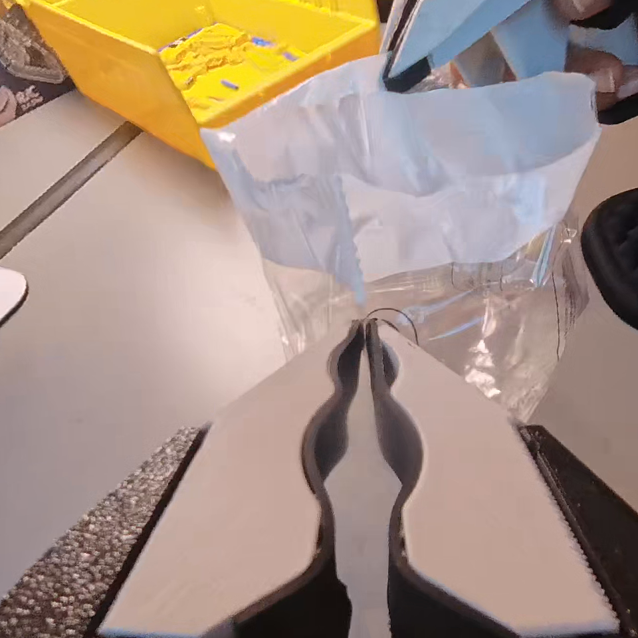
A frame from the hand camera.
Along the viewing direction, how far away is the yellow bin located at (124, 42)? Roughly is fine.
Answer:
Approx. 45 cm.
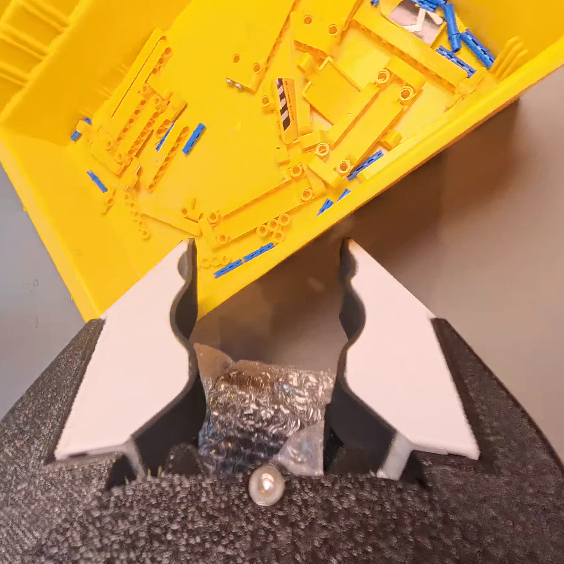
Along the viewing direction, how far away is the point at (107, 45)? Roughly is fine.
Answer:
Approx. 20 cm.
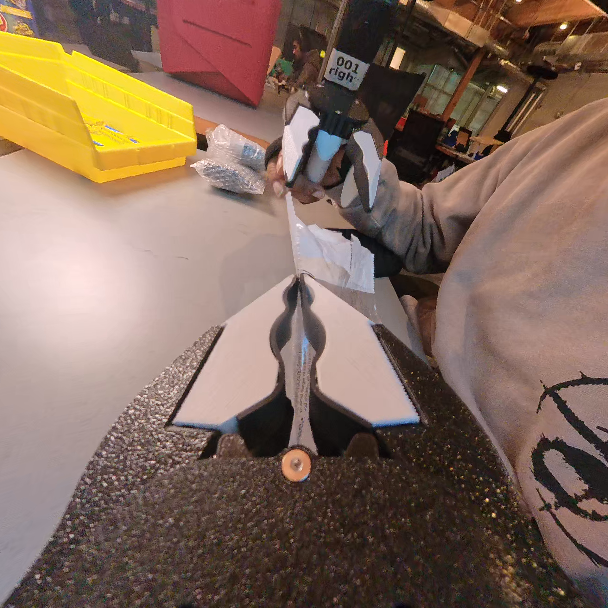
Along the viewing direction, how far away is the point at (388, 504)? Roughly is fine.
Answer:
Approx. 5 cm.
